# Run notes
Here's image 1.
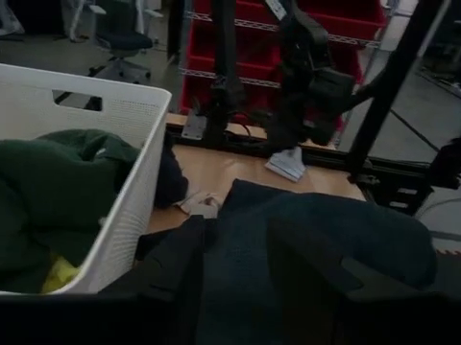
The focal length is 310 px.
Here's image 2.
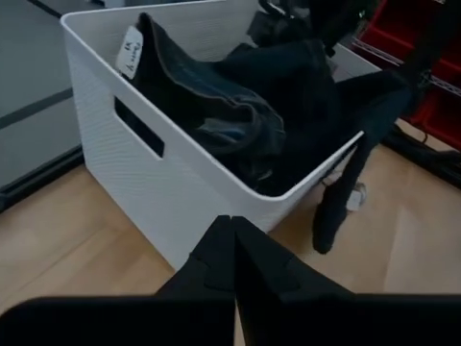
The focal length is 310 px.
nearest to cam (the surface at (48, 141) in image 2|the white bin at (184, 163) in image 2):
The white bin at (184, 163) in image 2
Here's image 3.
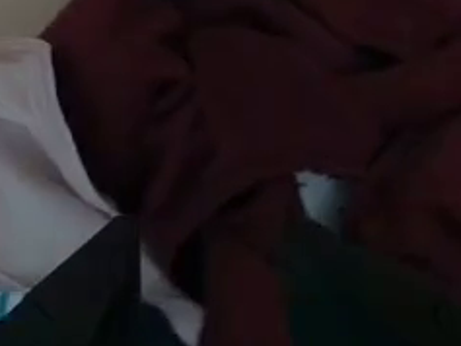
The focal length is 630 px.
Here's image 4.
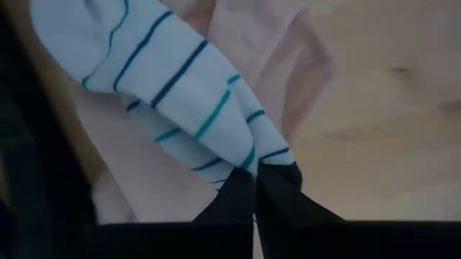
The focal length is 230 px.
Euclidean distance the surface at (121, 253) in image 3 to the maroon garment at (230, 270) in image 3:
0.10 m
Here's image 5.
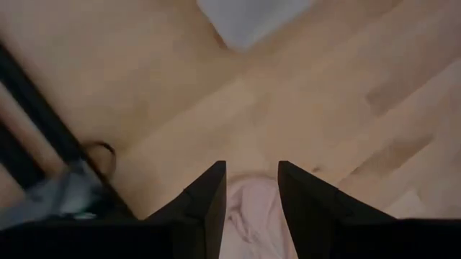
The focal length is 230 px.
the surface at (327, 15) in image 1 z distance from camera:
1.93 m
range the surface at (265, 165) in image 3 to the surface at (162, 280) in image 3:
0.04 m
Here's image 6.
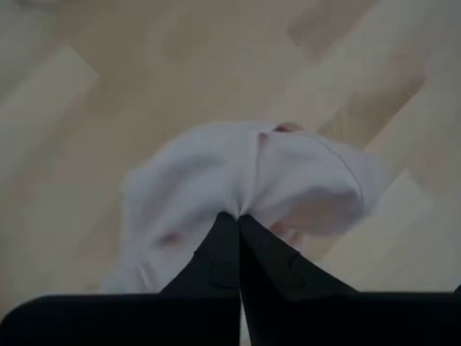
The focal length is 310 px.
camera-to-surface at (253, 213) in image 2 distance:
0.23 m
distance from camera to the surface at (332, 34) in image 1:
1.99 m
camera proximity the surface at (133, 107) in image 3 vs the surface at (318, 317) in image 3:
The surface at (318, 317) in image 3
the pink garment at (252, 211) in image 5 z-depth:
0.34 m
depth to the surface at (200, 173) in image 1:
0.70 m
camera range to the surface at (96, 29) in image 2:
0.33 m
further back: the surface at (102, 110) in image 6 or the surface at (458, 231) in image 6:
The surface at (458, 231) in image 6
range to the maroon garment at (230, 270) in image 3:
0.19 m
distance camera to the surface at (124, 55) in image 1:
3.62 m
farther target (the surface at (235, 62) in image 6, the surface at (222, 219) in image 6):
The surface at (235, 62) in image 6
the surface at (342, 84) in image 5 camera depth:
0.35 m
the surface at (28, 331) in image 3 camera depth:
0.06 m
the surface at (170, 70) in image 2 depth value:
0.30 m
